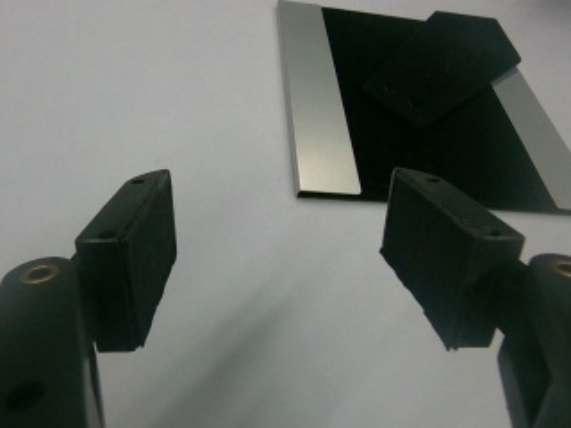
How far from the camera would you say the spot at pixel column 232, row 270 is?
15.0 centimetres.

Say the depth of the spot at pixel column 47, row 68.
19.1 centimetres.

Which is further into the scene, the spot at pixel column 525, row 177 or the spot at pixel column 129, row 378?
The spot at pixel column 525, row 177.

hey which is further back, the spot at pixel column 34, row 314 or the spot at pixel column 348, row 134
The spot at pixel column 348, row 134.

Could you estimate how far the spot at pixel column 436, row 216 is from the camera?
8.9 centimetres.

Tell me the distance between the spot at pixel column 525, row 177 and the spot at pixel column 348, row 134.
9.9 centimetres.

